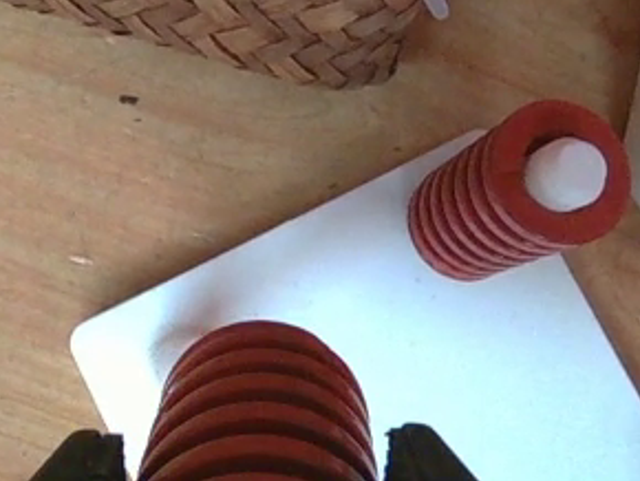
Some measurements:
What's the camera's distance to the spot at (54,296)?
Seen from the camera, the spot at (54,296) lies at a depth of 8.3 inches.
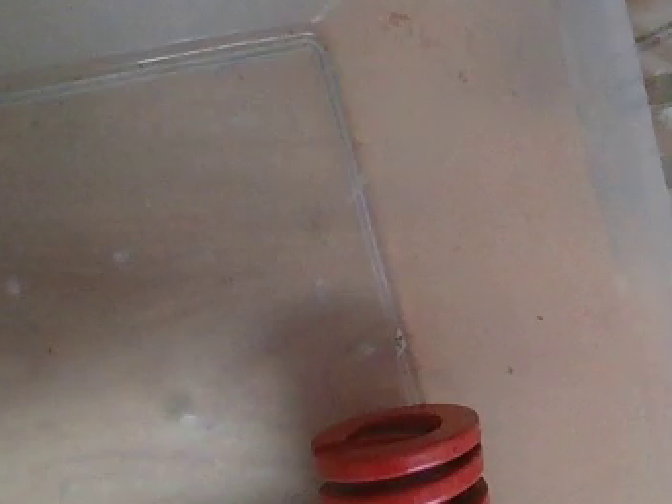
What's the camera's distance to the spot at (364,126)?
Seen from the camera, the spot at (364,126) lies at a depth of 5.9 inches.
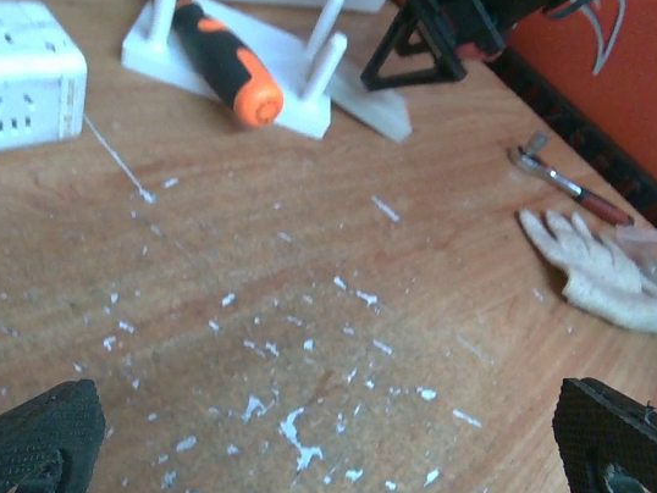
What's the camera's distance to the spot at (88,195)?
Seen from the camera, the spot at (88,195) lies at a depth of 10.1 inches.
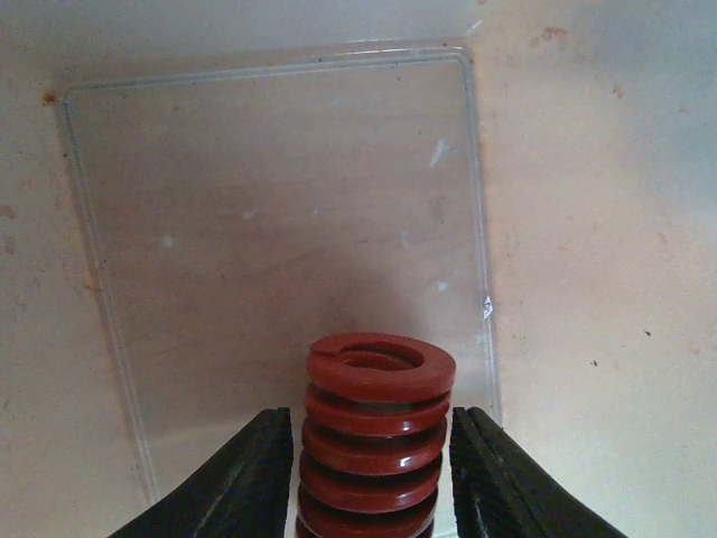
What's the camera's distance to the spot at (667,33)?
Seen from the camera, the spot at (667,33) lies at a depth of 4.3 inches.
